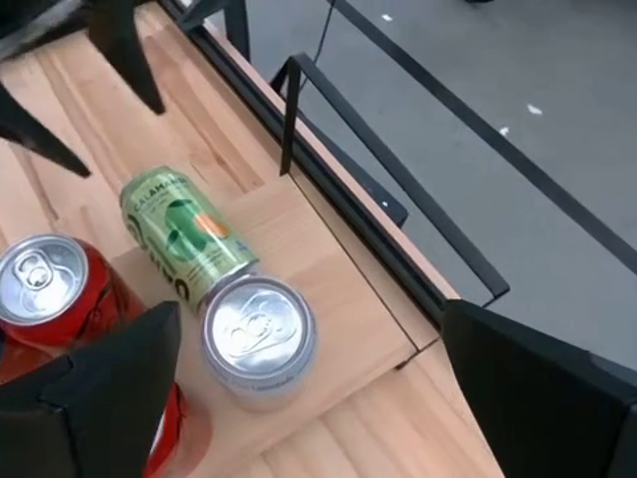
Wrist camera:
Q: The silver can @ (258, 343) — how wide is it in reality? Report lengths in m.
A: About 0.066 m
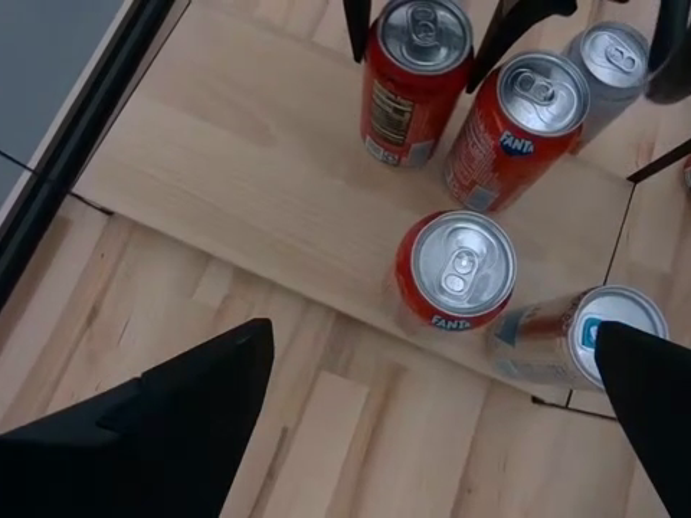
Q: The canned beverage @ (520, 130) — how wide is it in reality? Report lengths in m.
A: About 0.060 m
